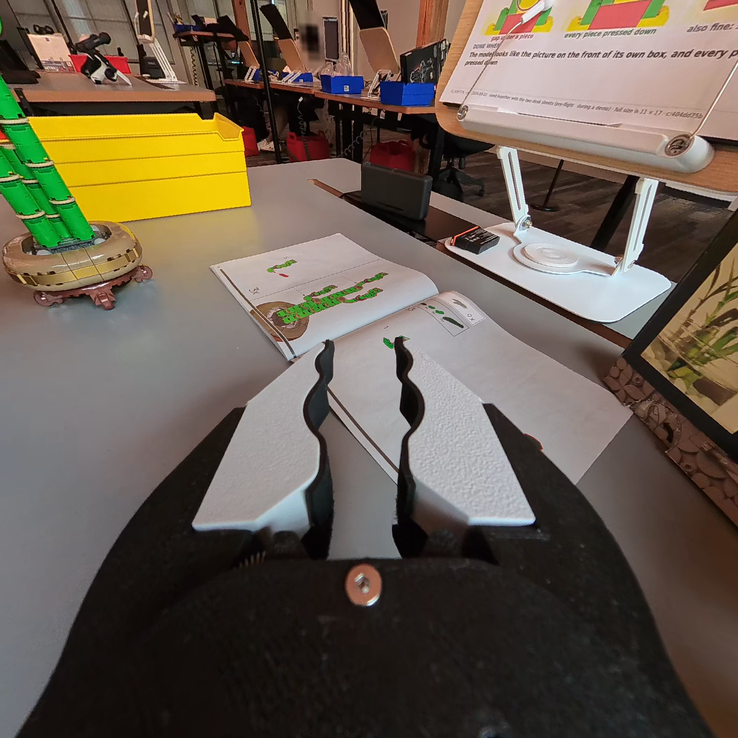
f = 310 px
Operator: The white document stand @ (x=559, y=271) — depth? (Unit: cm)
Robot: 35.4
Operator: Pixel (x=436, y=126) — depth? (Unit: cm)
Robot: 205.9
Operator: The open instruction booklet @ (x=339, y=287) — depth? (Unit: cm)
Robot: 32.1
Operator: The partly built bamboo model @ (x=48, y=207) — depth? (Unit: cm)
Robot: 26.1
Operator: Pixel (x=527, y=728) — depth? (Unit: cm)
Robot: 3.7
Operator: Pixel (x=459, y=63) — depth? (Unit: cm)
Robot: 32.0
